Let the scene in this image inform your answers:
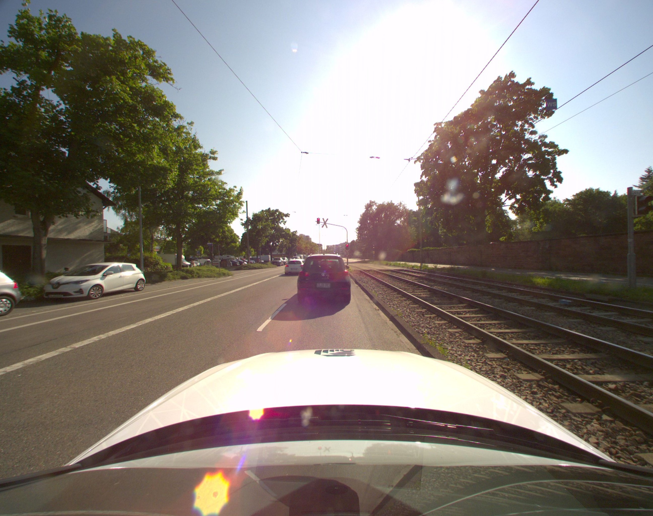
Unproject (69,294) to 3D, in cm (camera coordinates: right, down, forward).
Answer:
(-1073, 154, 1004)

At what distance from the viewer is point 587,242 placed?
1352 cm

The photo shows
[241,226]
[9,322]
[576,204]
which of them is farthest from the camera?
[576,204]

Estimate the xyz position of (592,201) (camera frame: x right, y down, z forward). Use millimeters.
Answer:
(61740, -12766, 57793)

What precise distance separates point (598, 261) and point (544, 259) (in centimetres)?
316

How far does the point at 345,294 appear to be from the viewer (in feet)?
26.2

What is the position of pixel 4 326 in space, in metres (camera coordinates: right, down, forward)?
(-8.45, 1.78, 6.32)

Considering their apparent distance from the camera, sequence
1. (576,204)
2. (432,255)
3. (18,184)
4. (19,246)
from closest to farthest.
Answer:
(18,184), (19,246), (432,255), (576,204)

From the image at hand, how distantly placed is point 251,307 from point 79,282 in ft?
27.5

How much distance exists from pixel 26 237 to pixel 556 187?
36.9 m

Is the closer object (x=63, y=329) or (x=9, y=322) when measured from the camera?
(x=63, y=329)

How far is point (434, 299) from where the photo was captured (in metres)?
8.67

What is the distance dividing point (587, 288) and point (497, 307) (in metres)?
3.73

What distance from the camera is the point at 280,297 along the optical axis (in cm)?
946

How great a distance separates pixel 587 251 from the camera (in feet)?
44.3

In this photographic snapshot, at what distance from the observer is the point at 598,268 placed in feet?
42.6

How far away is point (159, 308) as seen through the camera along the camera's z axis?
7.78m

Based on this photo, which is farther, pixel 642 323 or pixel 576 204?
pixel 576 204

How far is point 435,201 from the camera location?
23133 millimetres

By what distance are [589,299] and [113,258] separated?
30.8 m

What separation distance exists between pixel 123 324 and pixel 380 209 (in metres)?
68.3

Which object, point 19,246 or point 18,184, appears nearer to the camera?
point 18,184

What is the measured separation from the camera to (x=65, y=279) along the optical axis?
1036cm
